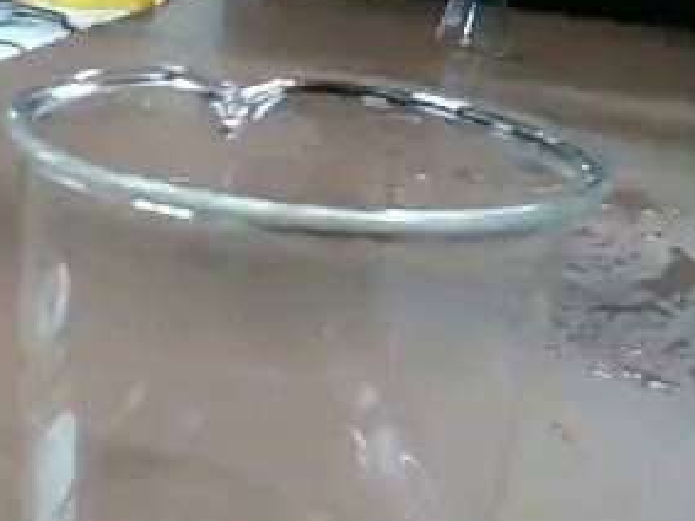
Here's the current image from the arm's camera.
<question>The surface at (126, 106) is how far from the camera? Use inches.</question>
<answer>7.3</answer>
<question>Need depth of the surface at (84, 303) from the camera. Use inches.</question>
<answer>6.2</answer>
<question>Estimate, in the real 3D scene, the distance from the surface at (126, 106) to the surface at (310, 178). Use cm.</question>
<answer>4.2</answer>
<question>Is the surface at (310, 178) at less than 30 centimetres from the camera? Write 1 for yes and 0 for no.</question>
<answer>1</answer>
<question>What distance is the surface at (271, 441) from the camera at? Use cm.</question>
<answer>16.5</answer>
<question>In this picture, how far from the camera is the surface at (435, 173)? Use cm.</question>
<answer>24.2</answer>
